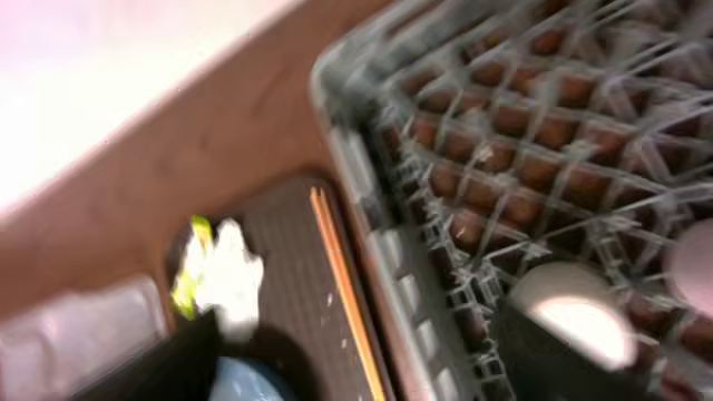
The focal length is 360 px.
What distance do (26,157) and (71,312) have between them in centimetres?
27.6

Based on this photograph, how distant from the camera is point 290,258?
441mm

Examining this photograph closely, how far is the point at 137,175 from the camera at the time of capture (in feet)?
1.905

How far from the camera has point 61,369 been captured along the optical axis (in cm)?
63.8

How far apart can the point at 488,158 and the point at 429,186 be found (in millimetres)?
62

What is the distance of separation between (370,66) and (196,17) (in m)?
0.235

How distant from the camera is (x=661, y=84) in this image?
27.9 centimetres

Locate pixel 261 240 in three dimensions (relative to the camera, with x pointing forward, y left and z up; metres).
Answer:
(0.462, 0.117, -0.053)

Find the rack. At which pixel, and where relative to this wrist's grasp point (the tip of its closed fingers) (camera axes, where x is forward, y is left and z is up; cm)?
(368, 189), offset (21.5, -1.3, 4.2)

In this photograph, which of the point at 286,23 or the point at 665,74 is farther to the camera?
the point at 286,23

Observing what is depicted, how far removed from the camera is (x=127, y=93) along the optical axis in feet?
1.705

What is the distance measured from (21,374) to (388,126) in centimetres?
74.7

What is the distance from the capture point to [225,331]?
0.086 meters

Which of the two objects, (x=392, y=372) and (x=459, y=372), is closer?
(x=459, y=372)

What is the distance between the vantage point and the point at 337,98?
338 millimetres

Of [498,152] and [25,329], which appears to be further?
[25,329]

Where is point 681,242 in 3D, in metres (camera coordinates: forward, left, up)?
(0.267, -0.245, -0.032)

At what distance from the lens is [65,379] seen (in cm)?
63.2
